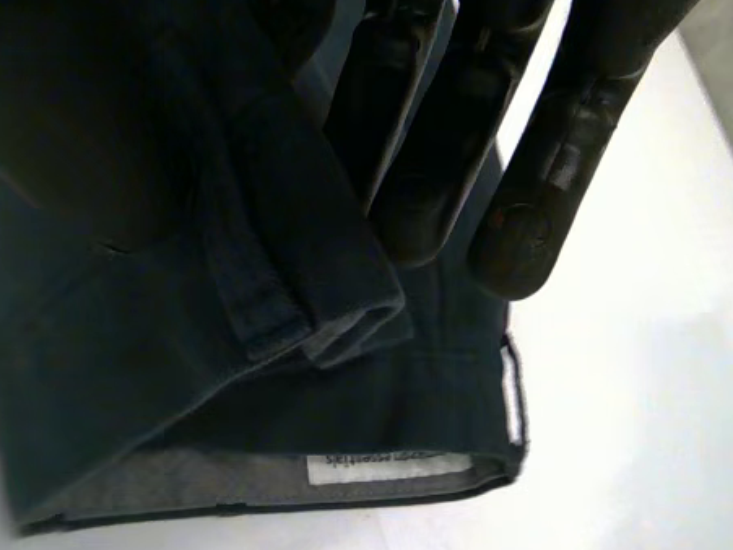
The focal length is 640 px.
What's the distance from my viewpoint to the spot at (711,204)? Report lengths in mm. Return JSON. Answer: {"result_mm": 572}
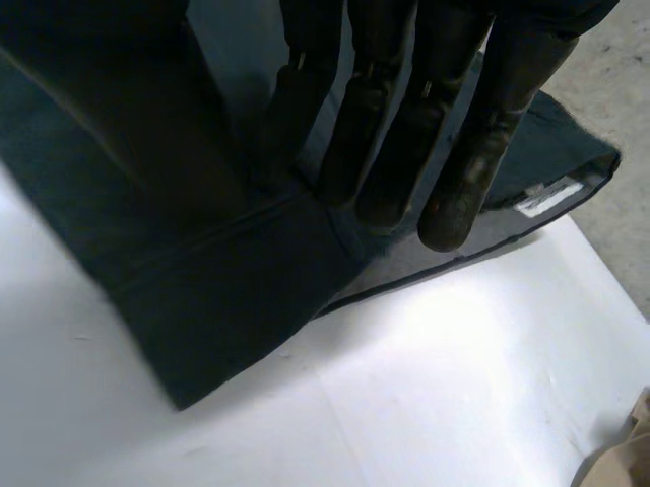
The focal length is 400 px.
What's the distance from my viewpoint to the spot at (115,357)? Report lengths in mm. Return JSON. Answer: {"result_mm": 109}
